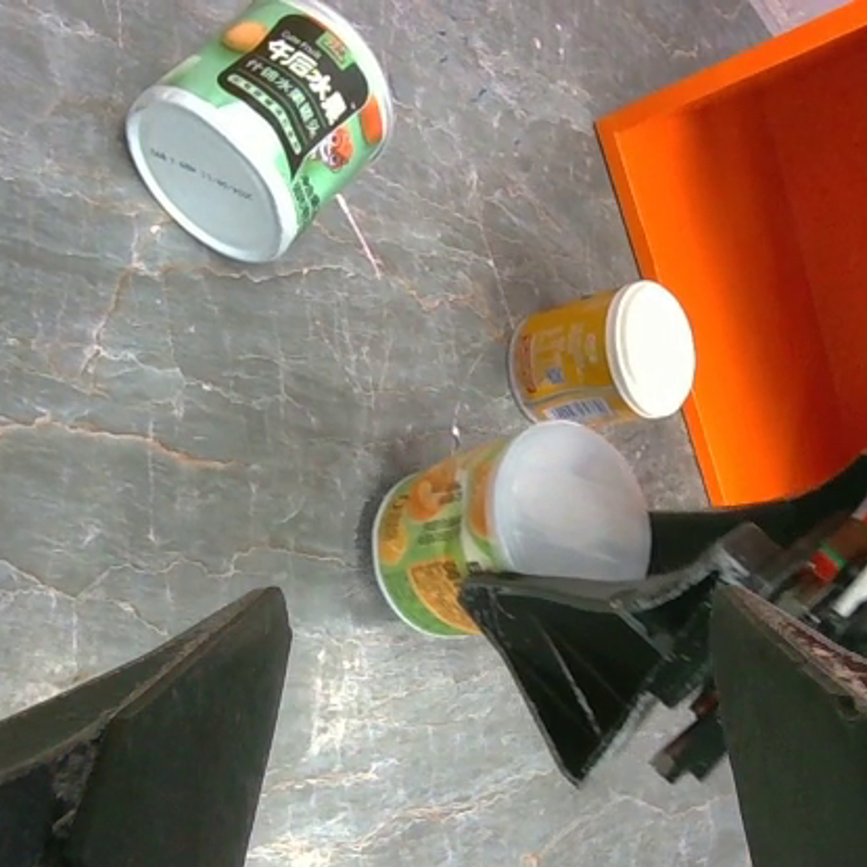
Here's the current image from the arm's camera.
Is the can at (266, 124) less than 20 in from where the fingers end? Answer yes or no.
Yes.
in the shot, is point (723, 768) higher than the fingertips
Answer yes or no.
No.
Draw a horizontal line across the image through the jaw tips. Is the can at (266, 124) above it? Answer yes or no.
Yes.
